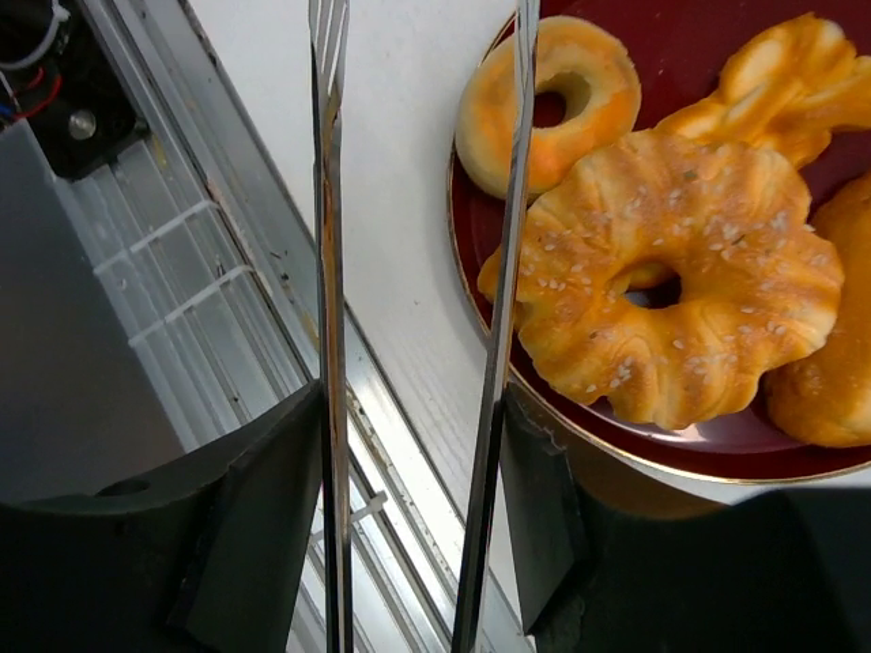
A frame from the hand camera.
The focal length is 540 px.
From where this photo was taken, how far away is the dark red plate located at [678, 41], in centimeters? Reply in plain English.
From where the picture was taken, the dark red plate is about 29.6 centimeters away.
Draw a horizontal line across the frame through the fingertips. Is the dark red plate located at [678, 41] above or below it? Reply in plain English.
In the frame, the dark red plate located at [678, 41] is above the fingertips.
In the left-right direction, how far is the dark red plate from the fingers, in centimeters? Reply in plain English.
The horizontal offset in the image from the tool tip to the dark red plate is 14.1 centimeters right.
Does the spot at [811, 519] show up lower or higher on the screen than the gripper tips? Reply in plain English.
In the image, the spot at [811, 519] appears lower than the gripper tips.
